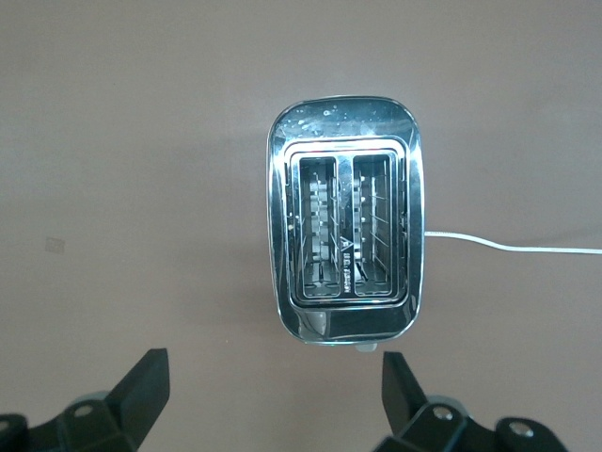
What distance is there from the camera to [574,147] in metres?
0.519

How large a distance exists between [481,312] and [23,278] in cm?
71.0

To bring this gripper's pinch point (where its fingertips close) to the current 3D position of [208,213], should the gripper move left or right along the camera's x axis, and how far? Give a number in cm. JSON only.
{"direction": "left", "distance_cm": 13.1}

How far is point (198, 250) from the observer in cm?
55.2

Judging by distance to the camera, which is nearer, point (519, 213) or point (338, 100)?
point (338, 100)

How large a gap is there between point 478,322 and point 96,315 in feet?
1.947

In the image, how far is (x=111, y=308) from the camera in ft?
1.854

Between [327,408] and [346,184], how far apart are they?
0.401 metres

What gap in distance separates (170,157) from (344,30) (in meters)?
0.309

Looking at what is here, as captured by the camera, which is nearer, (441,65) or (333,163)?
(333,163)

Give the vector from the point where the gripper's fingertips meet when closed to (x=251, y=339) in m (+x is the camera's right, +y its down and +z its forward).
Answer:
(-0.070, 0.115, 0.404)

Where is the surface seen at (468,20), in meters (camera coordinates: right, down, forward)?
(0.231, -0.289, 0.503)

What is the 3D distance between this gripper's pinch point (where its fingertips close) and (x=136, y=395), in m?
0.062

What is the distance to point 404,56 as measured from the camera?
51.1 centimetres

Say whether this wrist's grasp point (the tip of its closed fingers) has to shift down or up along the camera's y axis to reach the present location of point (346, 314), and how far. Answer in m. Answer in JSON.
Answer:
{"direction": "down", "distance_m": 0.028}

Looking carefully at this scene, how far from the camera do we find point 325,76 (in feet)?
1.696

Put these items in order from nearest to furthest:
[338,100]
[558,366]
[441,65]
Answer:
[338,100]
[441,65]
[558,366]

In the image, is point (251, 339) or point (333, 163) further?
point (251, 339)

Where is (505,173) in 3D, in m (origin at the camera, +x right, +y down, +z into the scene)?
(0.294, -0.078, 0.526)

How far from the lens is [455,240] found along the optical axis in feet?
1.772

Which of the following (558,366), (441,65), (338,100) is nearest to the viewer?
(338,100)

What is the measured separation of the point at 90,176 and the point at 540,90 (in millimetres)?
666

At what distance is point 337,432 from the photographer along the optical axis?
584mm

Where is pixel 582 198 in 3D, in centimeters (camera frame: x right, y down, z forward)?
(40.9, -4.3, 52.7)

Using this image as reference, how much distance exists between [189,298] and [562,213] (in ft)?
1.884

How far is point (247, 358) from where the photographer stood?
0.571 metres

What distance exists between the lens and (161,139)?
53.3cm
